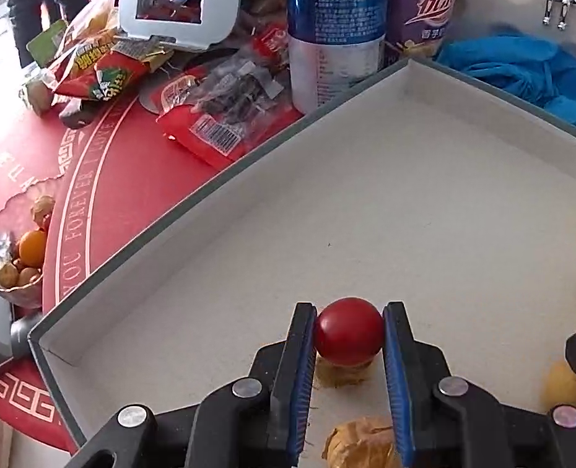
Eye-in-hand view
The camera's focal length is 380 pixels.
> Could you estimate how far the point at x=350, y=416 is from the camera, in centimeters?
Approximately 13.2 cm
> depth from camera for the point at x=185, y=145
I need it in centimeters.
Approximately 23.8 cm
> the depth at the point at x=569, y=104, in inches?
Approximately 7.8 in
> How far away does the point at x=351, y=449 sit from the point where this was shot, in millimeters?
Approximately 104 mm
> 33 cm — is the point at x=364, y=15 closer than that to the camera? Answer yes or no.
Yes
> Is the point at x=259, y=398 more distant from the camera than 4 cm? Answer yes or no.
Yes
